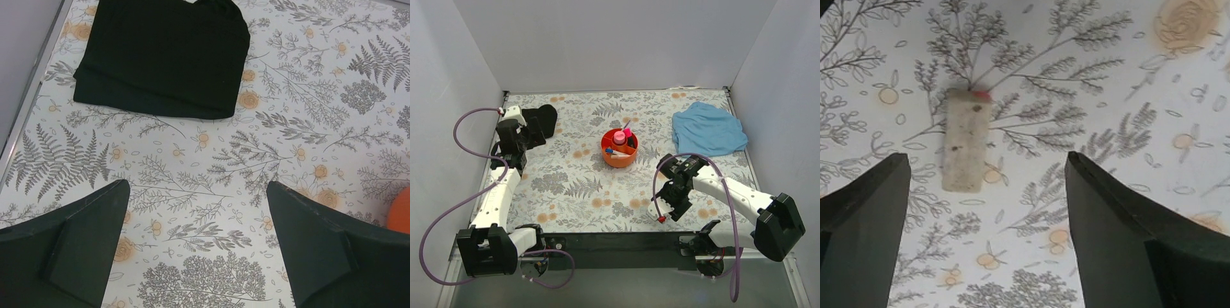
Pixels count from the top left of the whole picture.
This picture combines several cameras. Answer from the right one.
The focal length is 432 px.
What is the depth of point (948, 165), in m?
0.213
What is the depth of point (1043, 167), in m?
0.227
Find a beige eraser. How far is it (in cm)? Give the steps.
Location: (965, 139)
Endpoints: (944, 138), (986, 141)
Span in the image = sqrt((986 - 944)^2 + (141 - 138)^2) = 42 px
True span: about 2.0 cm
Distance from the camera = focal length * true span / span in the image = 432 * 2.0 / 42 = 20.6 cm
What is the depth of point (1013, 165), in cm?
22.7
